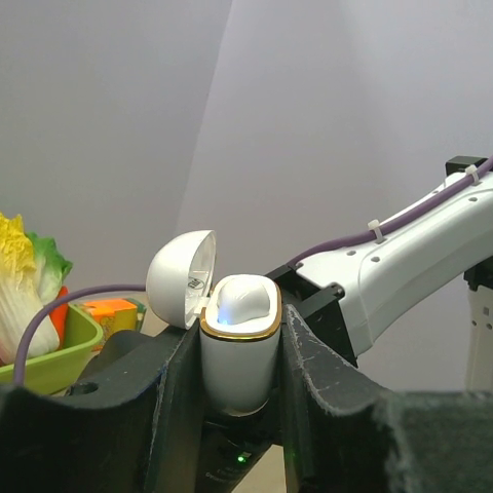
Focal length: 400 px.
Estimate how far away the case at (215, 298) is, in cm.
11.1
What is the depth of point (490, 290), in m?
0.354
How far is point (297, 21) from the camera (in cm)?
87.4
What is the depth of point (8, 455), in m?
0.034
